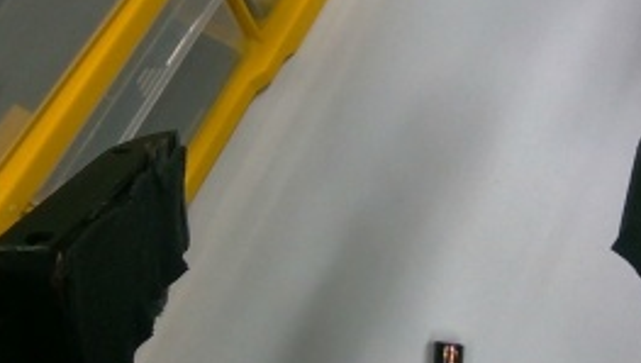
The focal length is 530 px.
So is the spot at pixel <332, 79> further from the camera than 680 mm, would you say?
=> Nope.
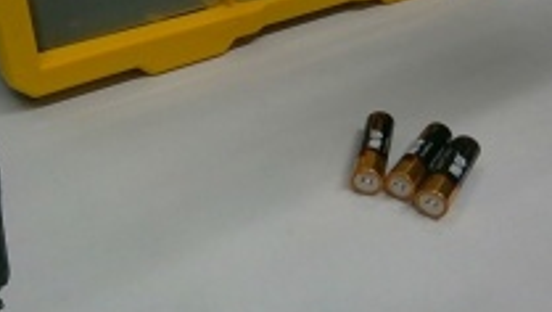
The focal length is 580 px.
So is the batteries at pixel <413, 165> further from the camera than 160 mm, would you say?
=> Yep.
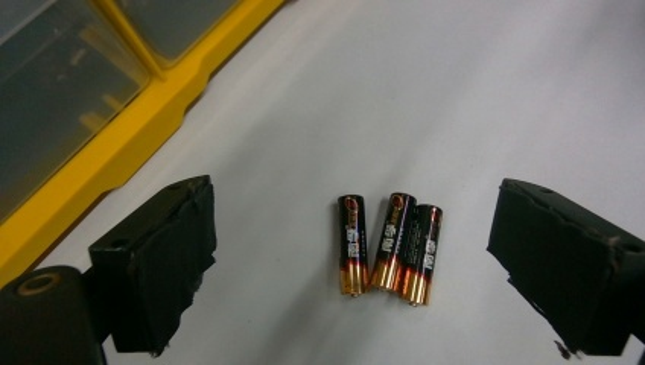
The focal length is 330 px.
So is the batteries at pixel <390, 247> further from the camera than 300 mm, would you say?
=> Nope.
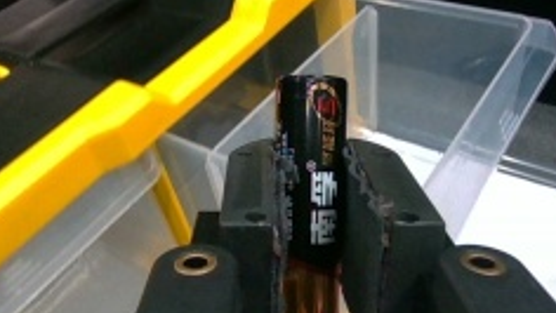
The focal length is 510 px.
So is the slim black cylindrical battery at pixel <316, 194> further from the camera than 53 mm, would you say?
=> Yep.
